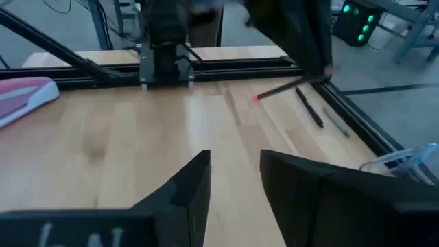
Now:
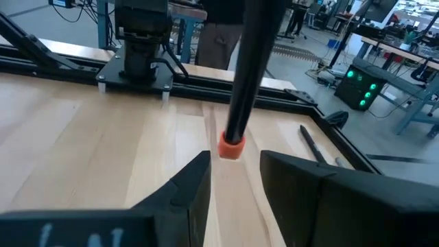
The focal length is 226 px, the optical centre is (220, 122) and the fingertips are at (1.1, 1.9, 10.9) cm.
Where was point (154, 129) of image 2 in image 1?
[192, 112]
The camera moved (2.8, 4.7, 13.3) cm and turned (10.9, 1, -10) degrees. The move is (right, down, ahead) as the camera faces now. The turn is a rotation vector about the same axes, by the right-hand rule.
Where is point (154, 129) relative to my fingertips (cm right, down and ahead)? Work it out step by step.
Match in image 1: (192, 112)
Lens distortion: small
Corrected for the turn = (192, 112) rotated by (-10.9, -1, 10) degrees = (186, 150)
Parallax in x = 186 - 154 = 32 px
Pixels from centre = 186 - 220 = -34 px
Depth = (focal length × move right - pixels from centre × move ahead) / parallax = (226 × 2.8 - (-34) × 13.3) / 32 = (632.8 - (-452.2)) / 32 = 1085 / 32 = 33.9 cm
Right of the camera = (x - centre x) × depth / focal length = (154 - 220) × 33.9 / 226 = -9.9 cm
Down from the camera = (y - centre y) × depth / focal length = (129 - 122) × 33.9 / 226 = 1.0 cm
Offset = (right, down, depth) - fingertips = (-9.9, 1.0, 33.9) - (1.1, 1.9, 10.9) = (-11.0, -0.9, 23.0) cm
Between the fingers? no
